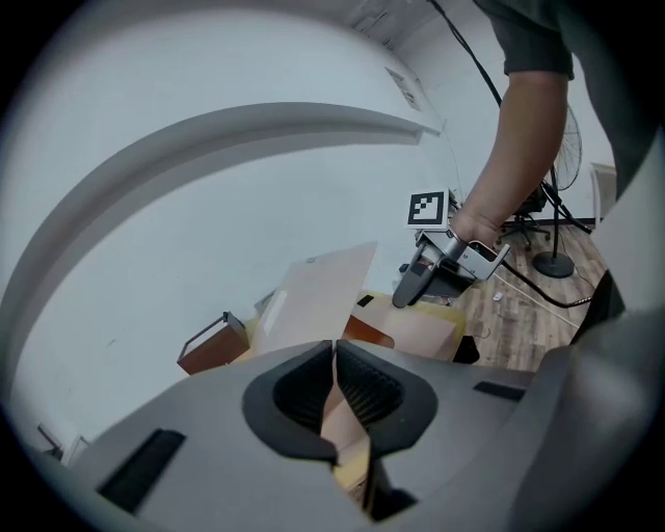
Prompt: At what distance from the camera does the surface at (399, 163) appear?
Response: About 43.9 in

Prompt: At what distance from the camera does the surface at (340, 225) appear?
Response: About 31.7 in

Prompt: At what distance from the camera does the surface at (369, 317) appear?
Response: About 10.1 in

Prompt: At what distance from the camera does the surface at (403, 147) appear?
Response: About 46.0 in

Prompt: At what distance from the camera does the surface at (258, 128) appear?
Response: About 20.7 in

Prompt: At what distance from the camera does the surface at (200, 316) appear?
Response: About 18.3 in

